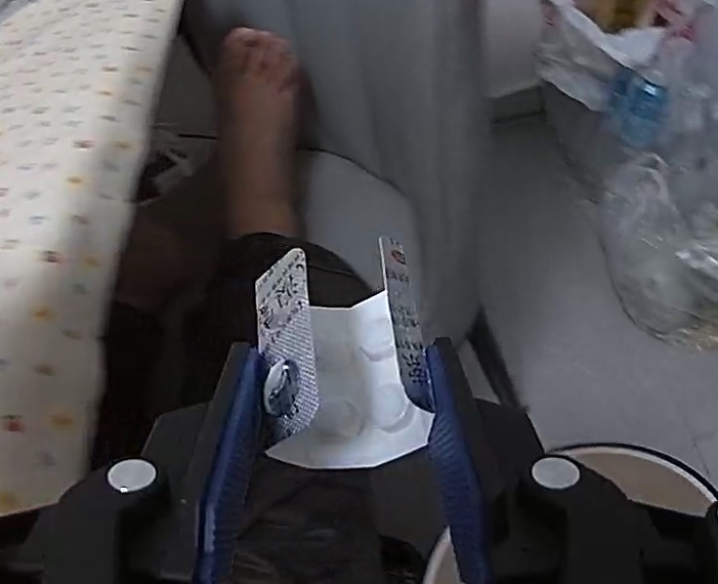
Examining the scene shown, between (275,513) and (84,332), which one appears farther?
(275,513)

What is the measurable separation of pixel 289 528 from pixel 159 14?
38.8 centimetres

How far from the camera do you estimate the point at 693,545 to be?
2.84 inches

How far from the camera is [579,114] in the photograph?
1055 mm

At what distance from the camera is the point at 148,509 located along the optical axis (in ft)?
0.249

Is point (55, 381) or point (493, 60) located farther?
point (493, 60)

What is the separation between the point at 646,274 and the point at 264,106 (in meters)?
0.607

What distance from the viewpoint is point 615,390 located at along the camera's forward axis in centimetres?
90.9

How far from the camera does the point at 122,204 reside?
325mm

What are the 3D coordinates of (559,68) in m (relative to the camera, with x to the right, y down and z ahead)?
(0.343, -0.368, 0.976)

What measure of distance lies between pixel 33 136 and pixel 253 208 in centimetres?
26.4

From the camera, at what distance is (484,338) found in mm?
747

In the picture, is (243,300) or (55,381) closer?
(55,381)

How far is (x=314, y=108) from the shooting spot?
701mm

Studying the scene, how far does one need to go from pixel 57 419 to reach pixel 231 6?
556 millimetres

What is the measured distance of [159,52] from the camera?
0.421m

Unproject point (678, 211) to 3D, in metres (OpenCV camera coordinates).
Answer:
(0.454, -0.100, 0.807)
